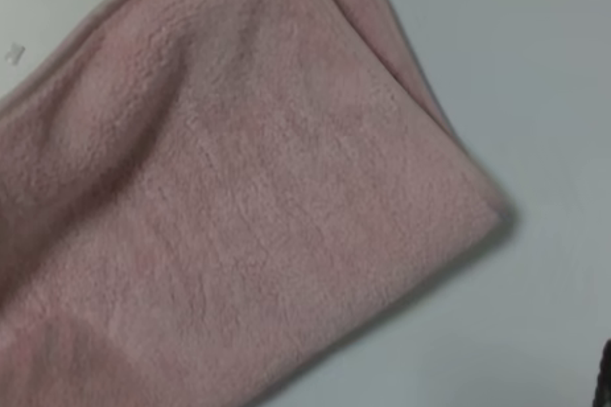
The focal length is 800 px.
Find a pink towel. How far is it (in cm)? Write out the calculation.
Pixel: (228, 172)
Endpoints: (25, 82), (245, 402)
Size in pixels = √((245 − 25)² + (402 − 82)²) = 388 px
Real size ≈ 16.6 cm
Depth = focal length × real size / size in pixels = 800 × 16.6 / 388 = 34.2 cm
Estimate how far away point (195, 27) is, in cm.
31.9
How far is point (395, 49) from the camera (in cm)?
34.8
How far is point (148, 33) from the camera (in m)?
0.315
